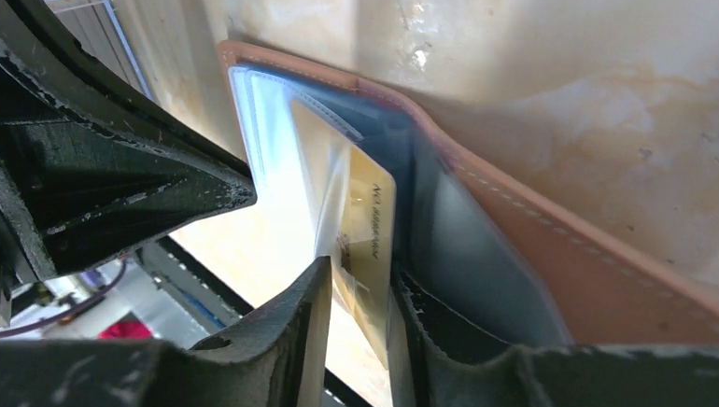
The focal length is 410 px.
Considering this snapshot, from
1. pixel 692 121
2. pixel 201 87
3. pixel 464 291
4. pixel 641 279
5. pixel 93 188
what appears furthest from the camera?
pixel 201 87

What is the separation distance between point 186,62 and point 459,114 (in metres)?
0.126

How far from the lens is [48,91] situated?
10.1 cm

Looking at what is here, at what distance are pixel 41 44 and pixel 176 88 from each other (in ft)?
0.275

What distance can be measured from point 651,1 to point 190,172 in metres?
0.144

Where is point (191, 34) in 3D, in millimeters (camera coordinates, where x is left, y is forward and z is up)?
(64, 156, 65)

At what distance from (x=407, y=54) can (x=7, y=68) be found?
0.094m

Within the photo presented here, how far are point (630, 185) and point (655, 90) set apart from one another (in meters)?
0.020

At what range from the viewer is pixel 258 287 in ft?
0.911

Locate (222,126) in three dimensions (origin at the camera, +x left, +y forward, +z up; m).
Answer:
(0.061, 0.181, 0.034)

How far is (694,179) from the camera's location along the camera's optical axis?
0.074 meters

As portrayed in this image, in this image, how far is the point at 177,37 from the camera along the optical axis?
16.4cm

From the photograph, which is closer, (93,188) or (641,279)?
(641,279)

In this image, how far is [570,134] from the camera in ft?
0.277

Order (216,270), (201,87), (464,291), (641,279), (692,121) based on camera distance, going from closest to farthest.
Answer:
(692,121) → (641,279) → (464,291) → (201,87) → (216,270)

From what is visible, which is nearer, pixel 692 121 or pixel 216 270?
pixel 692 121

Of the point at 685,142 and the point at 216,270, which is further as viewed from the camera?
the point at 216,270

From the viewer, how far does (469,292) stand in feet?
0.380

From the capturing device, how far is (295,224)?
0.182m

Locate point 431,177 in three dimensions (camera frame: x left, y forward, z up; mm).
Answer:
(-19, 108, 7)

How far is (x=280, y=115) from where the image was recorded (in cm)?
13.2

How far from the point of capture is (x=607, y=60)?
0.073 meters
